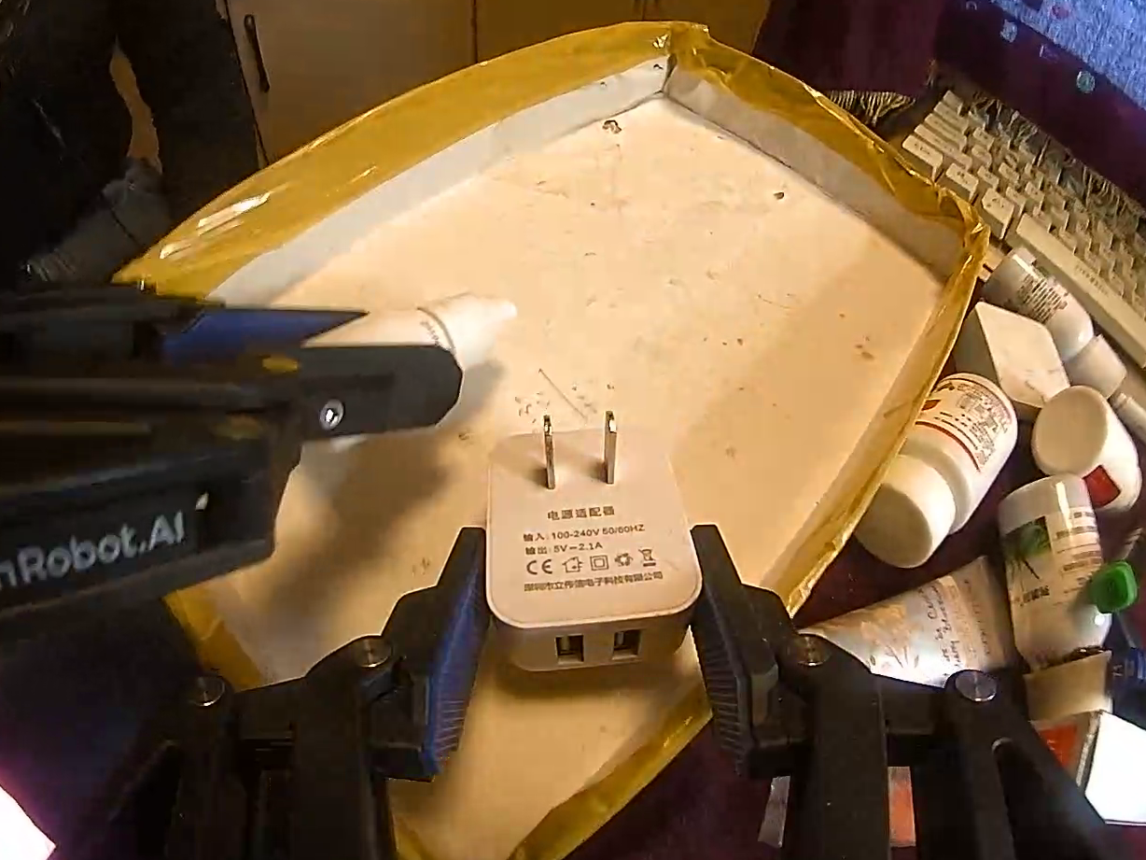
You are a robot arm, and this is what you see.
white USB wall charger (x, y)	[590, 562]
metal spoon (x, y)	No metal spoon visible.
